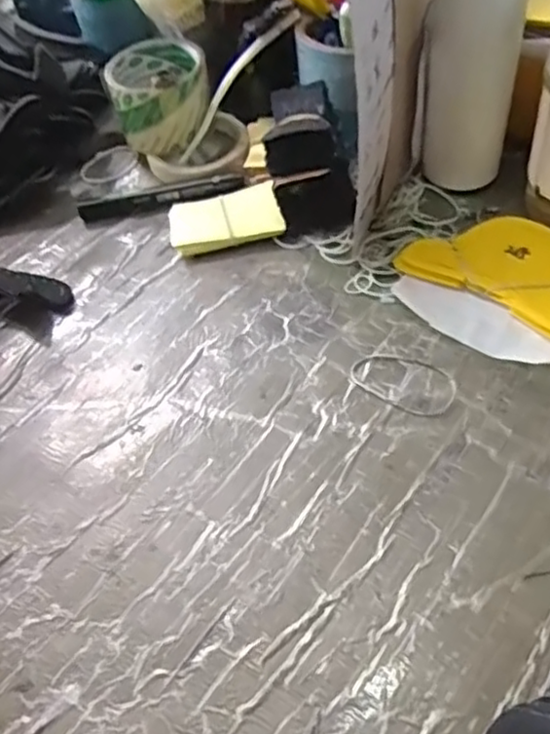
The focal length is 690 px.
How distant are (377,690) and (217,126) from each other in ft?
1.659

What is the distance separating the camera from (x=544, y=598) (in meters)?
0.365

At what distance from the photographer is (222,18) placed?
1.970ft

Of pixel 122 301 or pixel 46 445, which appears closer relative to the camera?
pixel 46 445

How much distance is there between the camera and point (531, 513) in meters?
0.395

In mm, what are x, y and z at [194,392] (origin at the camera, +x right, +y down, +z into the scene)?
(-56, 18, 482)

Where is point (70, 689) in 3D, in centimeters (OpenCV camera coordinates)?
(-10.8, 17.0, 36.5)

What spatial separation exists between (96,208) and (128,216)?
2.6 cm

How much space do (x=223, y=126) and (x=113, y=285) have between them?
8.01 inches

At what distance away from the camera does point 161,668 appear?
0.367 meters

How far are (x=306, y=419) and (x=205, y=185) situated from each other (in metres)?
0.254

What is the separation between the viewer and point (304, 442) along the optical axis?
44.7 centimetres

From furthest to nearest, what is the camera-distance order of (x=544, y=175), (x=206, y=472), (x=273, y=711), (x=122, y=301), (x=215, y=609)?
(x=122, y=301), (x=544, y=175), (x=206, y=472), (x=215, y=609), (x=273, y=711)

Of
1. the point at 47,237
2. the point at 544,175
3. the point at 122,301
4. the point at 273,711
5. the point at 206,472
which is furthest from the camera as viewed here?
the point at 47,237

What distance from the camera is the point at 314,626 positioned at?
372 millimetres

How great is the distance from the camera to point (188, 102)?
0.609 m

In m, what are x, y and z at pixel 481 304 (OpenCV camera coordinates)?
(0.147, -0.044, 0.491)

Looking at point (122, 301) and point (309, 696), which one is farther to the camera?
point (122, 301)

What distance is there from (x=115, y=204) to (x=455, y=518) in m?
0.389

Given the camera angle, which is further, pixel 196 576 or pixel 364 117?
pixel 364 117

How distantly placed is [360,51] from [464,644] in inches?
13.39

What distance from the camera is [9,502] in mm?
444

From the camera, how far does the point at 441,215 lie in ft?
1.815
